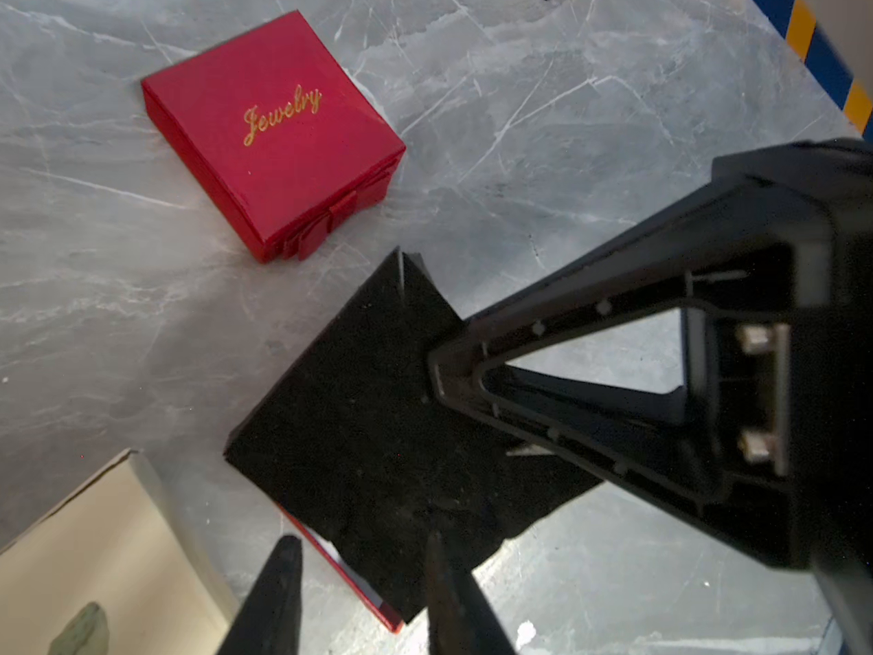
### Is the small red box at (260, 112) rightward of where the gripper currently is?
No

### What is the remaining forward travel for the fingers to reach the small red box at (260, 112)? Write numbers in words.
One hundred fifty-four millimetres

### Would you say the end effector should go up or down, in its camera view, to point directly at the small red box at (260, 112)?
Up

